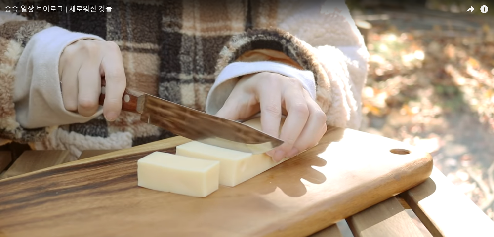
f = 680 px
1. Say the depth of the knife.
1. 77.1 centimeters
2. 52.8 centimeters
1
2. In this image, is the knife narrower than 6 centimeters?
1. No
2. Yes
2
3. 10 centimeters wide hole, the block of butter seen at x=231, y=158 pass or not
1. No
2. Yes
2
